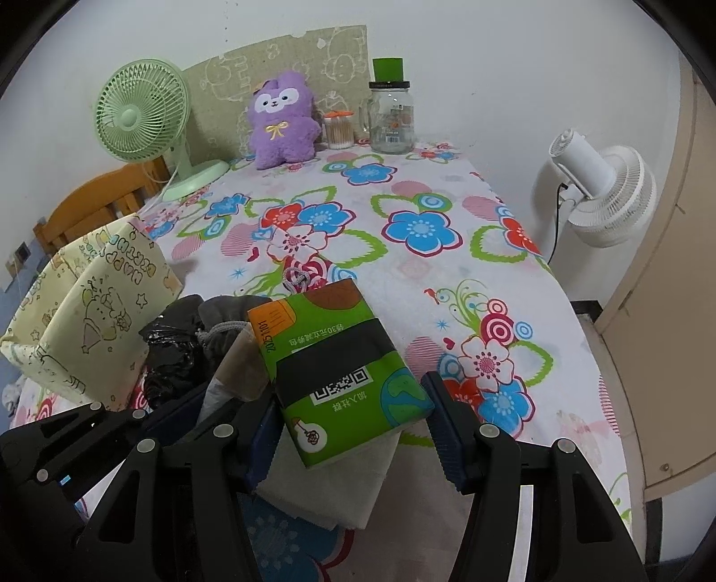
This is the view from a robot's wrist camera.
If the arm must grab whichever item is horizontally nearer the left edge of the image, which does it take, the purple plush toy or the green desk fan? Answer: The green desk fan.
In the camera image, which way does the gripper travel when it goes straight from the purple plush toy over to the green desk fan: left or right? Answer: Left.
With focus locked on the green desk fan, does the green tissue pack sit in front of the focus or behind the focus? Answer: In front of the focus.
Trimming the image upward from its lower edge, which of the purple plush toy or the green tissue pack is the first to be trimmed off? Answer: The green tissue pack.
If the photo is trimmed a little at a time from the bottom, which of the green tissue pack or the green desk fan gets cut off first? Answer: The green tissue pack.
